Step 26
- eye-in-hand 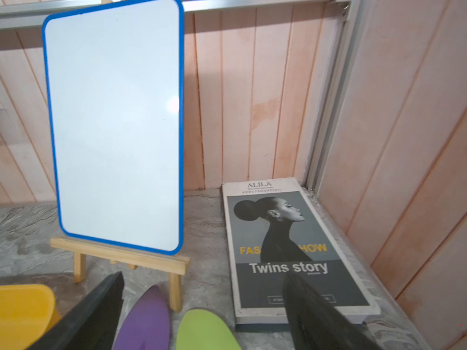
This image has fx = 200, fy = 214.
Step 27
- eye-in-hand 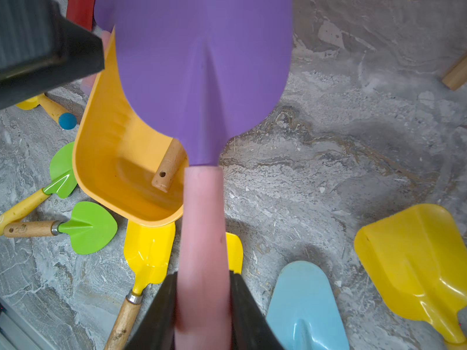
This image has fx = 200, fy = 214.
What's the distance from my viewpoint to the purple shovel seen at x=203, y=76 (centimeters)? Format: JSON {"estimate_cm": 8.1}
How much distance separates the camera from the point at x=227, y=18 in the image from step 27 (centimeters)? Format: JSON {"estimate_cm": 8.0}
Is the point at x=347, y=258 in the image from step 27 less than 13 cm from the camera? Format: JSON {"estimate": false}
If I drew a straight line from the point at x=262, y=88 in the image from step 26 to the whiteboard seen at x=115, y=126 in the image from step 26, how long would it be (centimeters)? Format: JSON {"estimate_cm": 30.9}
